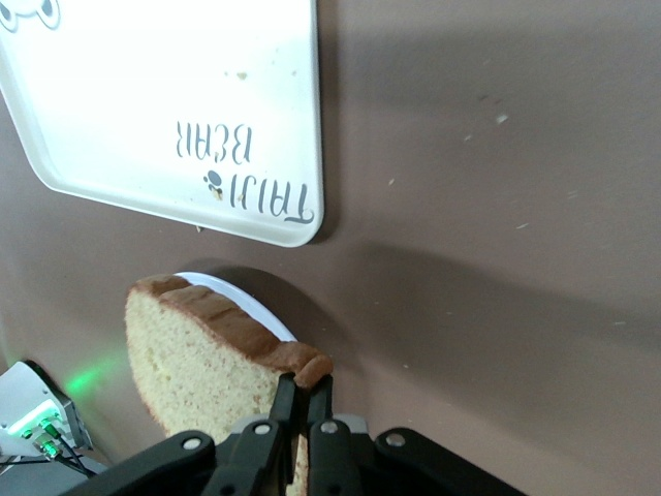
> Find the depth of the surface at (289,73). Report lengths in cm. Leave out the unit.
25.2
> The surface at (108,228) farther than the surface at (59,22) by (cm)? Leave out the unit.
10.5
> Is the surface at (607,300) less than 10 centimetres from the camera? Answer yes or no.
No
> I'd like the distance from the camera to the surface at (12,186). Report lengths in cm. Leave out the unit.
52.5
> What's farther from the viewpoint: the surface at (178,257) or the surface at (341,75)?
surface at (178,257)
